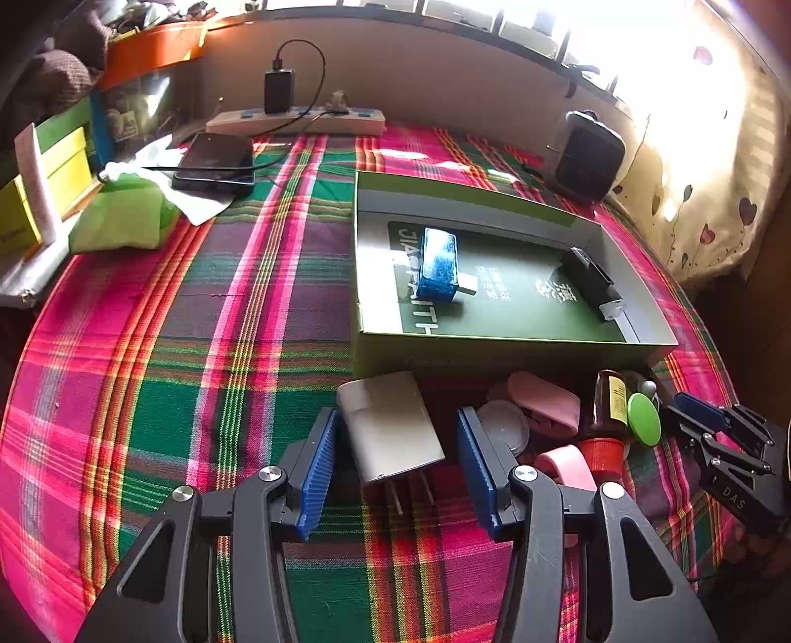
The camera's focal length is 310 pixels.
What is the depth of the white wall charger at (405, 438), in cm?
11.7
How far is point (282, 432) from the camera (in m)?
0.12
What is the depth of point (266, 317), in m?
0.15
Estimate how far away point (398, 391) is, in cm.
12.1
